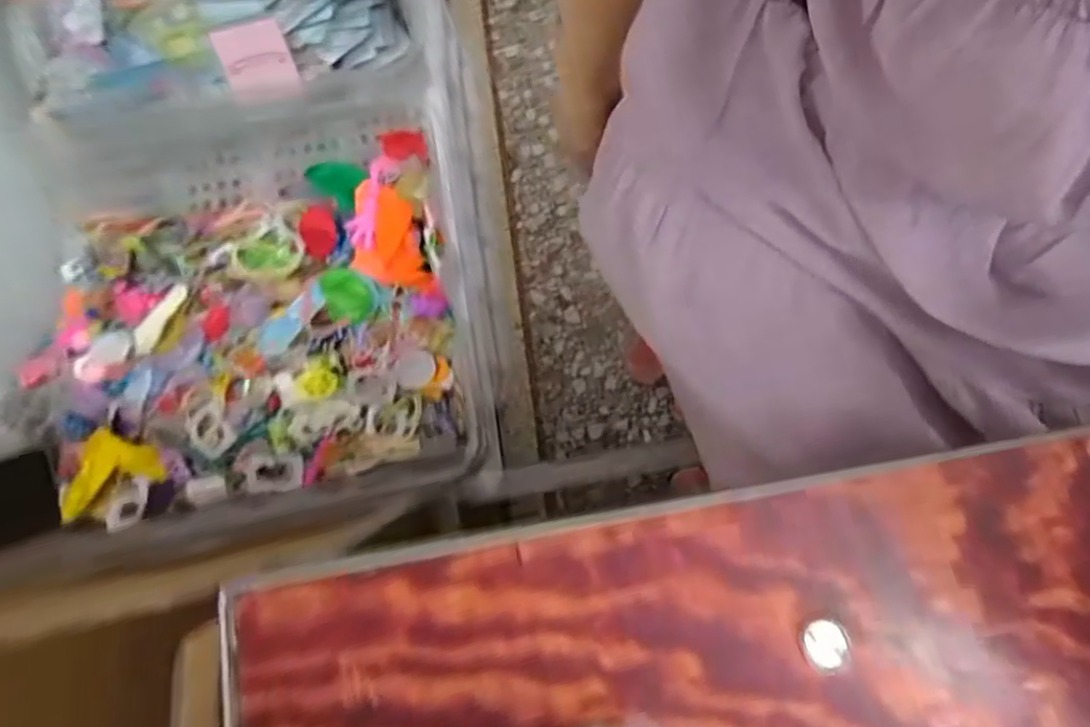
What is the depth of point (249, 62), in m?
0.615
